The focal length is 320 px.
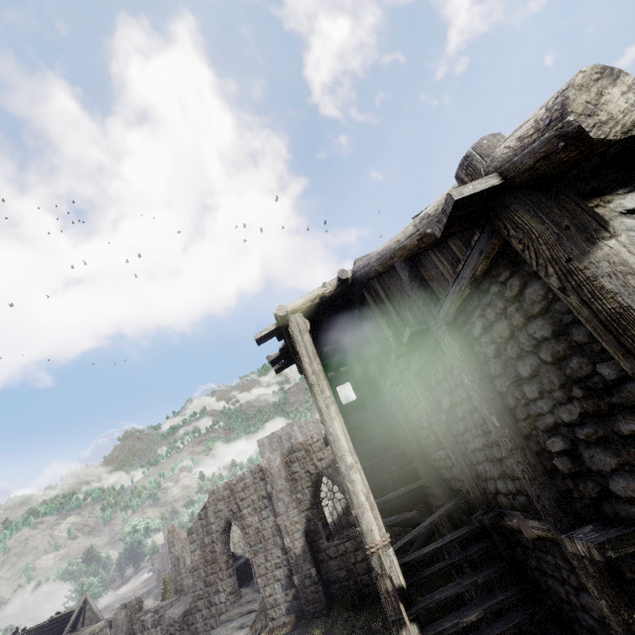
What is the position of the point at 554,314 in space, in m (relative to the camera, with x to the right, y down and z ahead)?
(2.14, -0.03, 2.87)

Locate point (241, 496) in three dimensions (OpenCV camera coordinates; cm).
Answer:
(-450, 1061, 1881)

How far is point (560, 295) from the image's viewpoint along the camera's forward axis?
2.56 metres

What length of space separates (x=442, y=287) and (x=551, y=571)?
4.16 meters

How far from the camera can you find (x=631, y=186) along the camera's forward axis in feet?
8.96

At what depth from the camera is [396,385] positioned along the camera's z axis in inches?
314

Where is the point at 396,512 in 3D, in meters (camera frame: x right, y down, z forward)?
(2.42, 5.99, 9.75)

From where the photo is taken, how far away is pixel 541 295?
2.95 meters

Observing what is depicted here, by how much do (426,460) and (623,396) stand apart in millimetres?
6612

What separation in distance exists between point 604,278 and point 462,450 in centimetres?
471

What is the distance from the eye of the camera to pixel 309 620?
1484cm

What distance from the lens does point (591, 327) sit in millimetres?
2365

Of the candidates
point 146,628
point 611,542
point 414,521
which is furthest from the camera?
point 146,628

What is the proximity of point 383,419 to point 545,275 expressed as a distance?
9.36m

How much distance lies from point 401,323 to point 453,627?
496 cm

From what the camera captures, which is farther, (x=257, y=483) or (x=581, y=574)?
(x=257, y=483)

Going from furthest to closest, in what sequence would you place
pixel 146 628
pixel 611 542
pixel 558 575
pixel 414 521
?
pixel 146 628 → pixel 414 521 → pixel 558 575 → pixel 611 542

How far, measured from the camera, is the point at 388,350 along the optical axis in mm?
8336

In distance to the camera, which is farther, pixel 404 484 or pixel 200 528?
pixel 200 528

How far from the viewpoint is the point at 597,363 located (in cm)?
261

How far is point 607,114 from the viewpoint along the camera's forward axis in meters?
2.03

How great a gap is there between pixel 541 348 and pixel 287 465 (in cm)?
1739

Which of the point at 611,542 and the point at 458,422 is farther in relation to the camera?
the point at 458,422
